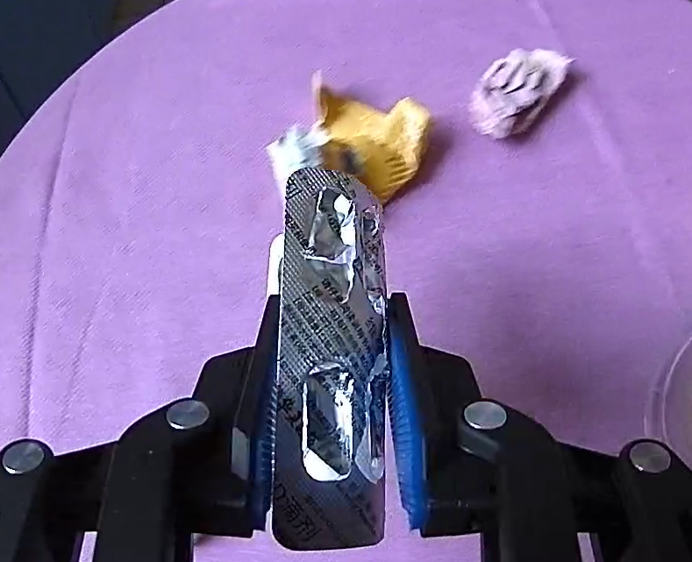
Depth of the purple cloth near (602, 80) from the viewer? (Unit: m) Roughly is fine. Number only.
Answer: 0.25
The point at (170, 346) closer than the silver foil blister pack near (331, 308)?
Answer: no
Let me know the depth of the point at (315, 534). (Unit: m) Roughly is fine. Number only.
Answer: 0.09
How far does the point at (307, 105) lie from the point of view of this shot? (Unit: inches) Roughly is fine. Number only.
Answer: 9
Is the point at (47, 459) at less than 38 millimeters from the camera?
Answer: no
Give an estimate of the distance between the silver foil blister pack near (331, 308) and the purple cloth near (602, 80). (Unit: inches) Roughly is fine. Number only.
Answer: 9
